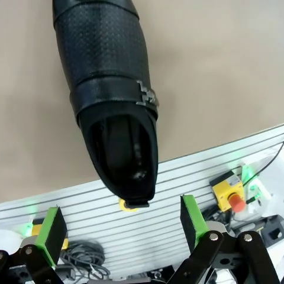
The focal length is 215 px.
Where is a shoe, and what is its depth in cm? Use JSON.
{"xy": [112, 100], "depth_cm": 16.4}
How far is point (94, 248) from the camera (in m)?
0.607
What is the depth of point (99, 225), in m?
0.568
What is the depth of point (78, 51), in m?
0.171
